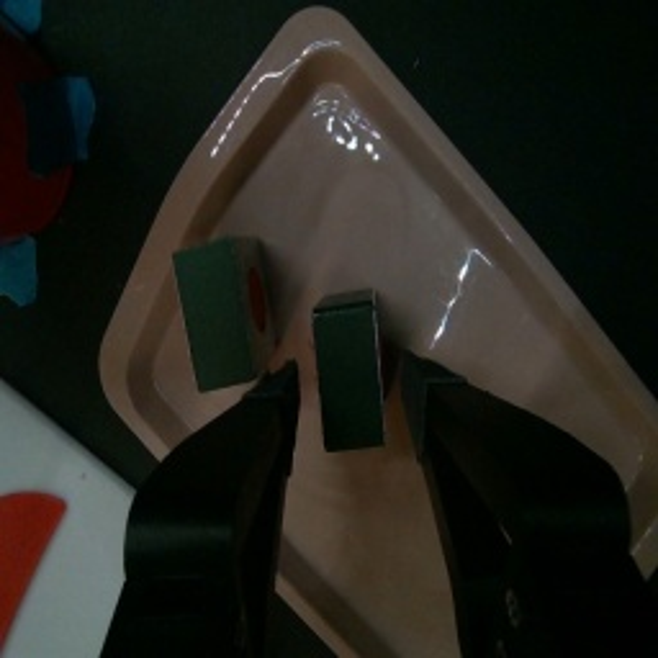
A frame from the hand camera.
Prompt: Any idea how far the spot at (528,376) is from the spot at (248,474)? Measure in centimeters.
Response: 14.1

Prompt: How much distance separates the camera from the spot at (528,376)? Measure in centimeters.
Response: 17.6

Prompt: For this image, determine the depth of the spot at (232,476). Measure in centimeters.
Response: 7.9

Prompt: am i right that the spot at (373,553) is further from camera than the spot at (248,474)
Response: yep

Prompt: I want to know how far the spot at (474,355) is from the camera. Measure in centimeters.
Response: 17.6

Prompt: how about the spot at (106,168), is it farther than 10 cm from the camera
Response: yep

